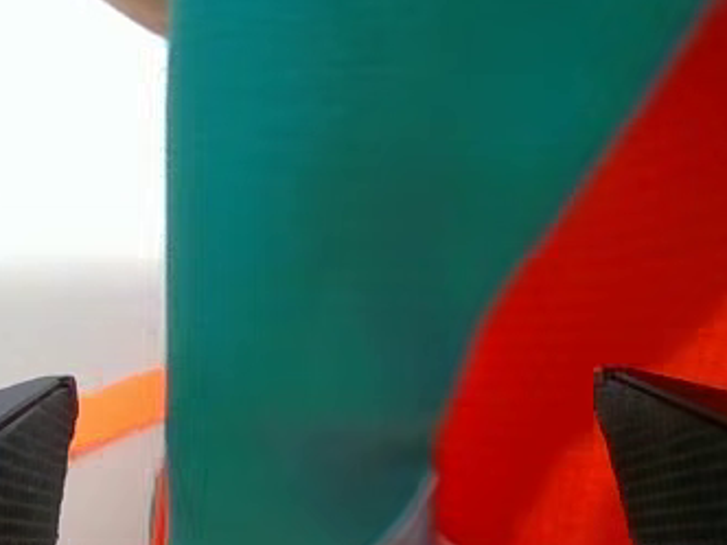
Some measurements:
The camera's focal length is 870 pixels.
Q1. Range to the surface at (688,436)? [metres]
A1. The camera is separated from the surface at (688,436) by 0.086 meters.

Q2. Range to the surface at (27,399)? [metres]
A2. The camera is separated from the surface at (27,399) by 0.085 meters.

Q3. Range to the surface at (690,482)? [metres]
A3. The camera is separated from the surface at (690,482) by 0.085 meters.

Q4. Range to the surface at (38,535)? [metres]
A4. The camera is separated from the surface at (38,535) by 0.084 meters.

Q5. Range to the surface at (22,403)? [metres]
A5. The camera is separated from the surface at (22,403) by 0.084 meters.

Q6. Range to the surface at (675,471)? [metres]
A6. The camera is separated from the surface at (675,471) by 0.088 meters.

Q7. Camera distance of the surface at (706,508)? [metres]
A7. From the viewpoint of this photo, the surface at (706,508) is 0.082 meters away.

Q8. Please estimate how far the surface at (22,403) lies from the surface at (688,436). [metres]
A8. The surface at (22,403) and the surface at (688,436) sit about 0.066 meters from each other.

